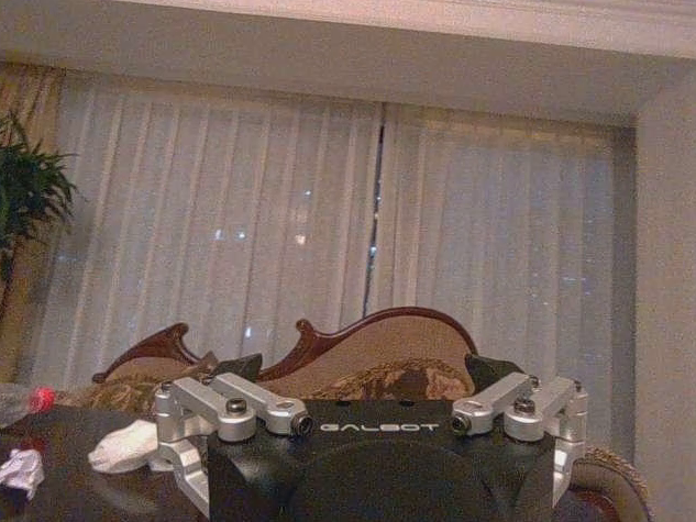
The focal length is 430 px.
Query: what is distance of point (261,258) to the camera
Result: Estimated at 264.2 cm.
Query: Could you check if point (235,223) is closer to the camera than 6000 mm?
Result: Yep
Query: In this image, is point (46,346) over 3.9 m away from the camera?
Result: Nope
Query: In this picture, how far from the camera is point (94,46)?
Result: It's about 230.7 cm away.
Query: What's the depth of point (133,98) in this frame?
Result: I'd estimate 277.8 cm.
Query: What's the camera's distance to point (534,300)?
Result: Depth: 266.1 cm.
